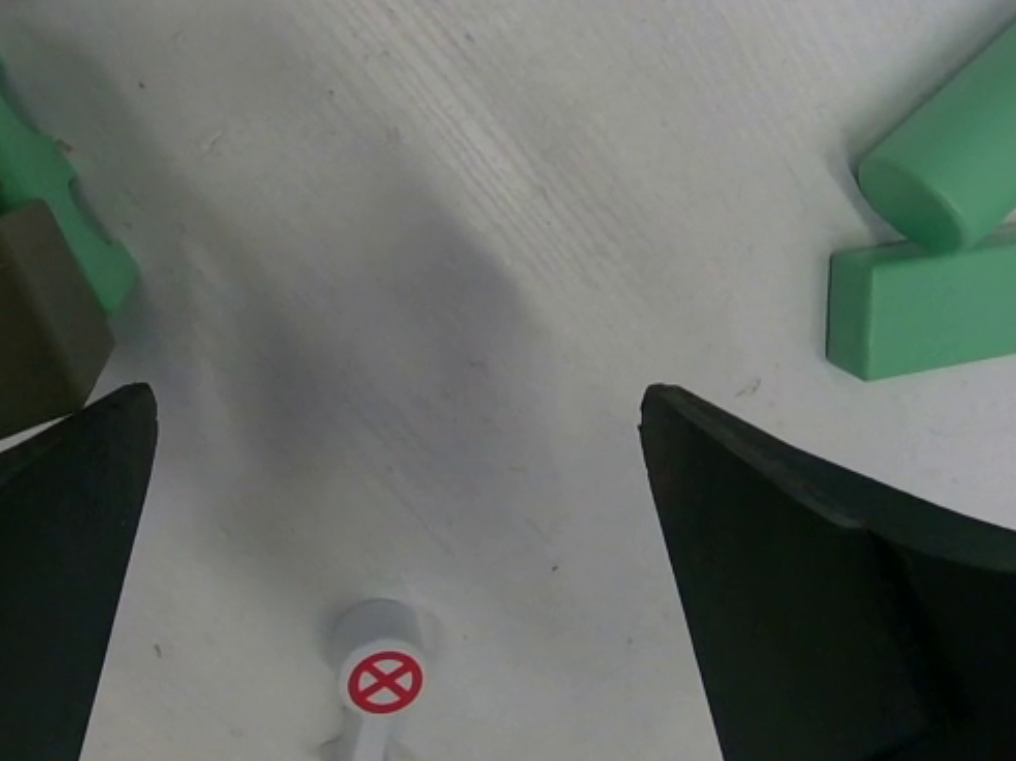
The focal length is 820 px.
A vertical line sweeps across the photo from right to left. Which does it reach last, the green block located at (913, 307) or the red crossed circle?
The red crossed circle.
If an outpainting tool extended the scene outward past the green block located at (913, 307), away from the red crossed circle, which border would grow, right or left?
Right.
